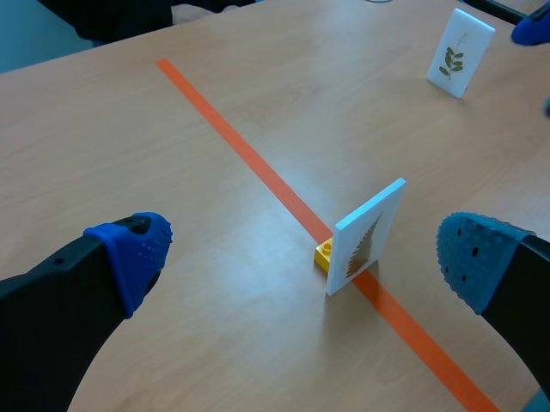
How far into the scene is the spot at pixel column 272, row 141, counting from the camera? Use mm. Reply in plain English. That's 393 mm.
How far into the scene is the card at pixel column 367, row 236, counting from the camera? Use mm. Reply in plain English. That's 259 mm.
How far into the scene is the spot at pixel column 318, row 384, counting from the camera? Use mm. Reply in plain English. That's 251 mm.
